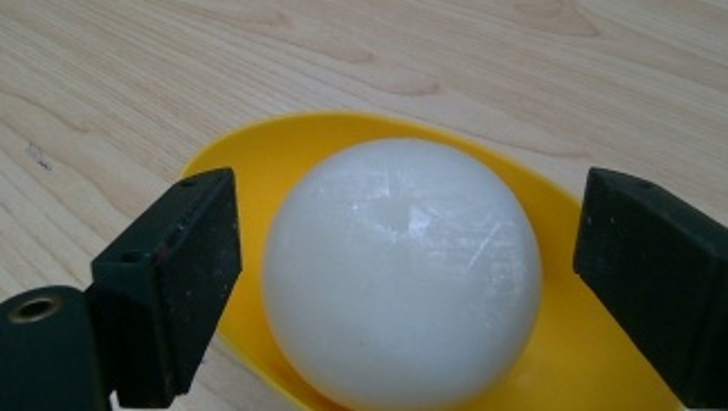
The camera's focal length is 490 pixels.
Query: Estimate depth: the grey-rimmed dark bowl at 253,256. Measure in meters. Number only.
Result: no grey-rimmed dark bowl in this image
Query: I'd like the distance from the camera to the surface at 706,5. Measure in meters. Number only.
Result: 0.21
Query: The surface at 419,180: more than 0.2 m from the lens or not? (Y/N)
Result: N
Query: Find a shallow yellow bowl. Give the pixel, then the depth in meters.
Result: 275,153, 0.14 m
